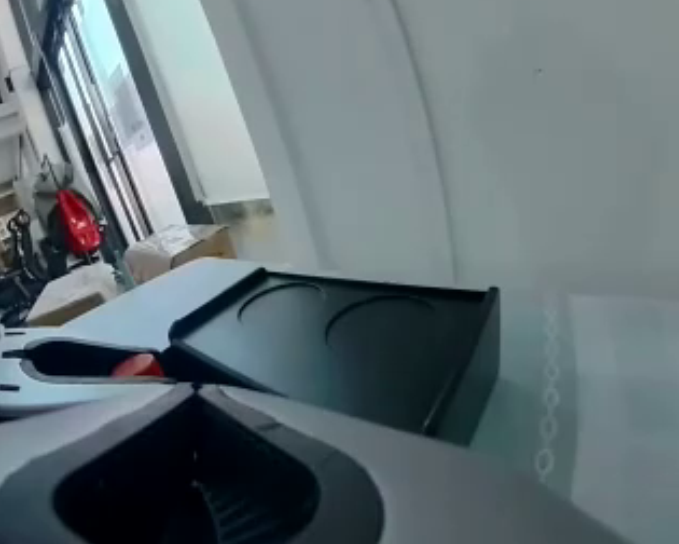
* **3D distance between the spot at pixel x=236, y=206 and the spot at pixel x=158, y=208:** 649 mm.
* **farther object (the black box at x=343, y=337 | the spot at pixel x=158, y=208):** The spot at pixel x=158, y=208.
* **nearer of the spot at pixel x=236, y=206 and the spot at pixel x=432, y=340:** The spot at pixel x=432, y=340.
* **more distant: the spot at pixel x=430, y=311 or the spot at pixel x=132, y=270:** The spot at pixel x=132, y=270.
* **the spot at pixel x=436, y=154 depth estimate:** 521 mm.
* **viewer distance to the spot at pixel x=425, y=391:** 193 mm.
